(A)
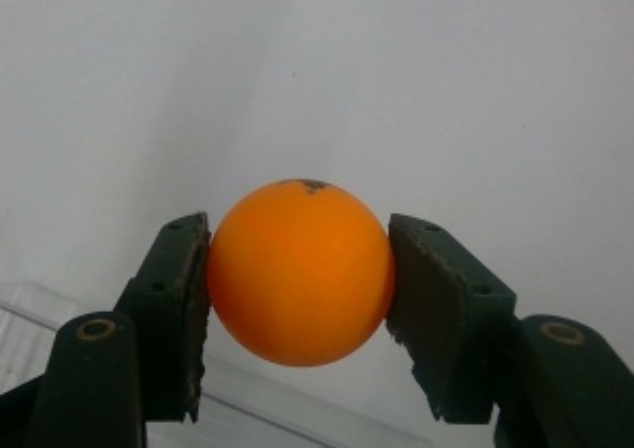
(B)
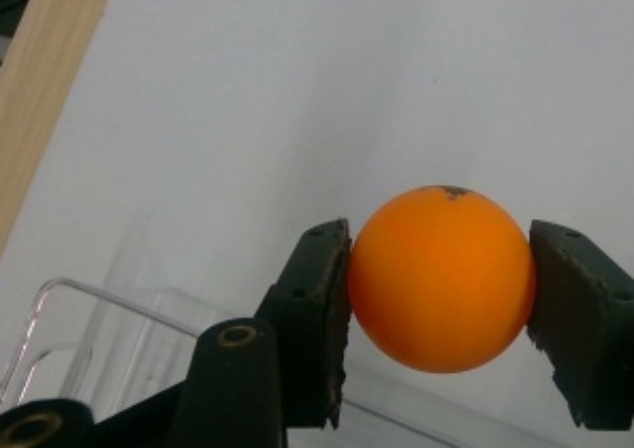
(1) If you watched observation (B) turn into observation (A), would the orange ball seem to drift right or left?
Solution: left
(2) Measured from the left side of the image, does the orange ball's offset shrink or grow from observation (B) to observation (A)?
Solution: shrink
